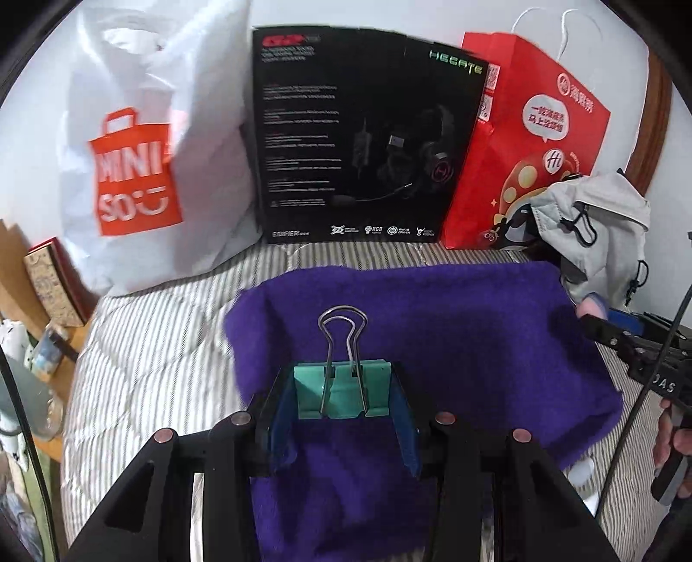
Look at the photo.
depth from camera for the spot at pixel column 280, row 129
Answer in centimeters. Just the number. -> 19.2
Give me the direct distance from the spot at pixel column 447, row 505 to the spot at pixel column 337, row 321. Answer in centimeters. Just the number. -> 18.2
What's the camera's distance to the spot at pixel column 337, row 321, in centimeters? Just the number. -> 22.1
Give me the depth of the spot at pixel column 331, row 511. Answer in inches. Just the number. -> 5.2
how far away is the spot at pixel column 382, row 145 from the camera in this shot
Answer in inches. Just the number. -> 8.5
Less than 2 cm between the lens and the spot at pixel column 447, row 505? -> no
